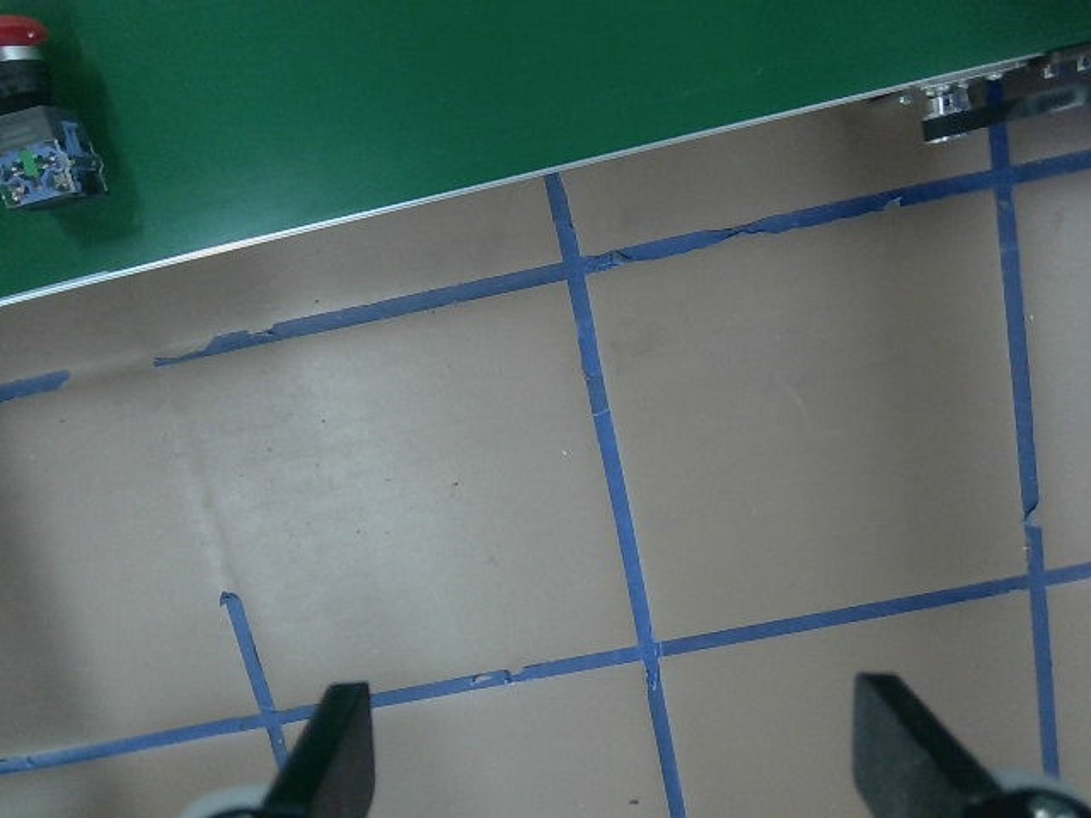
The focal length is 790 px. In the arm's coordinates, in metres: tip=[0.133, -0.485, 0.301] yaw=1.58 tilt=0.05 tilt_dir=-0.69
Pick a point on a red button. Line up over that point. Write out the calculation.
Red button: pixel (17, 29)
Going straight down, the gripper lands at: (585, 431)
Error right in the image ≈ -0.248 m
Error up in the image ≈ 0.200 m
Image right, in the arm's axes = (cos(yaw), sin(yaw)) = (cos(1.58), sin(1.58)) = (-0.009, 1.000)
Image up, in the arm's axes = (-sin(yaw), cos(yaw)) = (-1.000, -0.009)
Move = error right * image right + error up * image up = -0.248 * (-0.009, 1.000) + 0.200 * (-1.000, -0.009) = (-0.198, -0.250) m
Goal = tip + move = (0.133, -0.485) + (-0.198, -0.250) = (-0.065, -0.735) m
Length of the move = sqrt((-0.198)^2 + (-0.250)^2) = 0.319 m
Lined up to begin with (within 0.02 m)? 0.319 >= 0.02, so no
